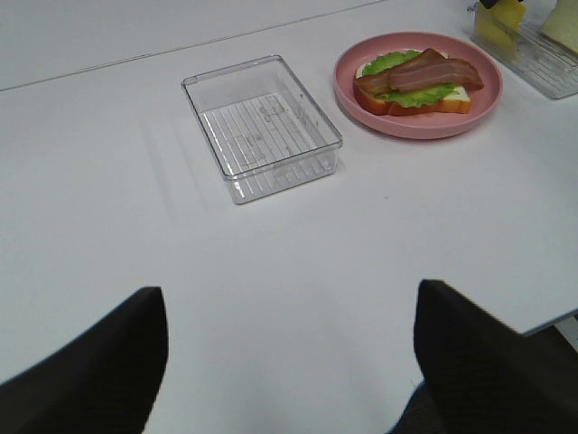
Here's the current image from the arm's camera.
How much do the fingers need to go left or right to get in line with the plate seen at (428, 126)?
7 inches right
